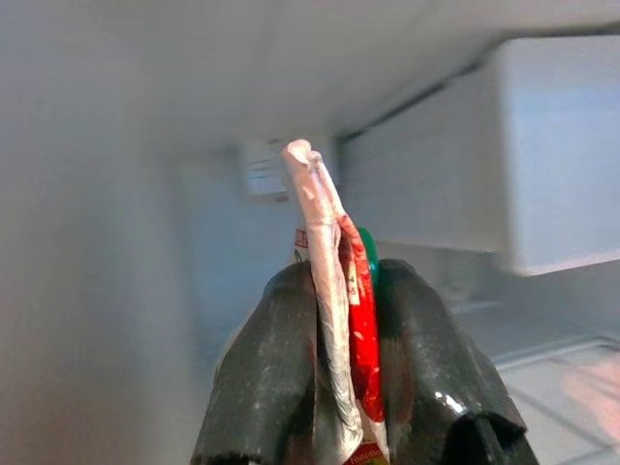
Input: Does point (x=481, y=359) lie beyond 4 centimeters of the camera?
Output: Yep
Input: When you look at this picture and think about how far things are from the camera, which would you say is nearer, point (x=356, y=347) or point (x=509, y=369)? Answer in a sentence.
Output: Depth-wise, of point (x=356, y=347) and point (x=509, y=369), the nearer is point (x=356, y=347).
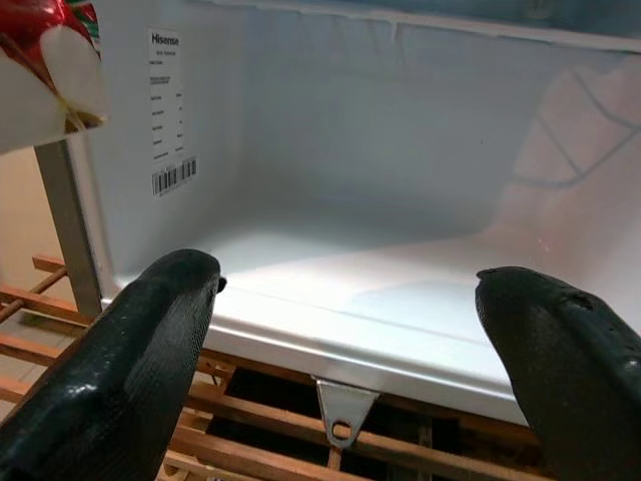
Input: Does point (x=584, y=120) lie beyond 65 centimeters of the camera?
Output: Nope
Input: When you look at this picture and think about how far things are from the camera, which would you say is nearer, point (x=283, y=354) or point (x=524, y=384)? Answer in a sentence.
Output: Depth-wise, of point (x=283, y=354) and point (x=524, y=384), the nearer is point (x=524, y=384).
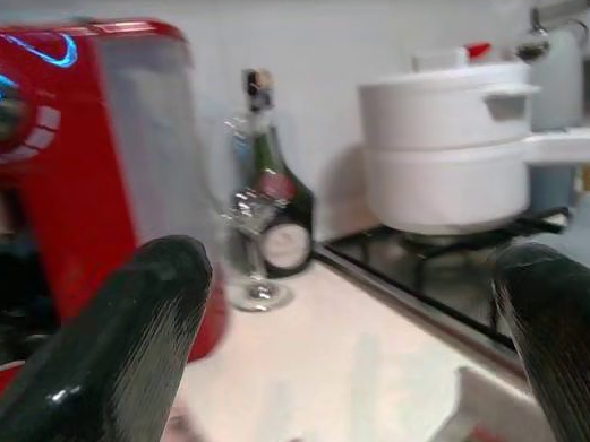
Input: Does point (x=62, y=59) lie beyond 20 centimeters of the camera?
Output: Yep
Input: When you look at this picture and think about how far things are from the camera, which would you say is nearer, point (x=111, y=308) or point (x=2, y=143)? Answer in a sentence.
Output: Depth-wise, of point (x=111, y=308) and point (x=2, y=143), the nearer is point (x=111, y=308).
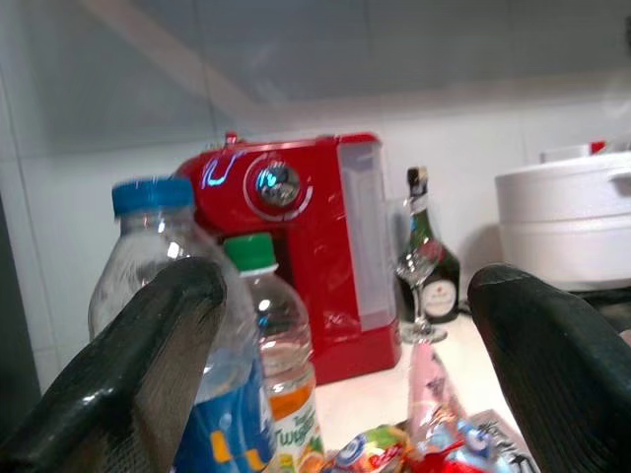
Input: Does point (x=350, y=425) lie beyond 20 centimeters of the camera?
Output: Yep
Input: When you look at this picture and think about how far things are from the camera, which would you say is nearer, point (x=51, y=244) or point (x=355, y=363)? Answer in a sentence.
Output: Depth-wise, of point (x=51, y=244) and point (x=355, y=363), the nearer is point (x=355, y=363).
